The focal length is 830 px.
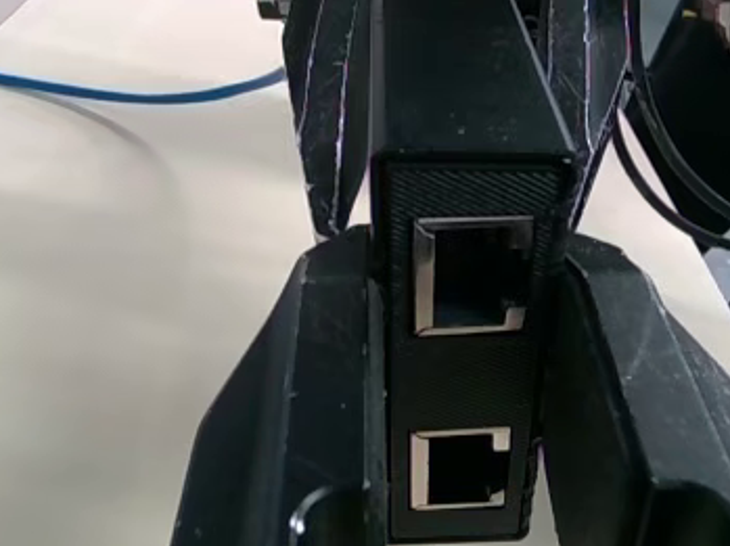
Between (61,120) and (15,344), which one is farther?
(61,120)

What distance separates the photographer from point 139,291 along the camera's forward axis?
31.0 cm

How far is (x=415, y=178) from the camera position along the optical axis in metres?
0.08

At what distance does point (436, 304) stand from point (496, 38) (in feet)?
0.11

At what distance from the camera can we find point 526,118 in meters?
0.08

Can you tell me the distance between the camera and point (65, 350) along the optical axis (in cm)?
27.9

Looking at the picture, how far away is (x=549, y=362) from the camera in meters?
0.09

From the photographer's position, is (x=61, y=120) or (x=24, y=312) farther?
(x=61, y=120)

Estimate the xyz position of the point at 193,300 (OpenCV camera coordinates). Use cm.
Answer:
(-6.4, 1.0, 31.3)

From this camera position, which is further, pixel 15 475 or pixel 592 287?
pixel 15 475

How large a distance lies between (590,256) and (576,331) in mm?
11

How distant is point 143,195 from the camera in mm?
358

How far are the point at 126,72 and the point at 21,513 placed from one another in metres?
0.28

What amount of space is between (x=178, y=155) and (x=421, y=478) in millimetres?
318

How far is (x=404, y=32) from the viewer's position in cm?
9.7

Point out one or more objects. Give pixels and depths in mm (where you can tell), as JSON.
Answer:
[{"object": "small black box", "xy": [467, 124], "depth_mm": 80}, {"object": "cable", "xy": [30, 82]}]

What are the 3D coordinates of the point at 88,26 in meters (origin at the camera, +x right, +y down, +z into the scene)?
(-0.161, -0.144, 0.473)

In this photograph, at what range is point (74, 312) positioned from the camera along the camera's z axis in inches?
11.58
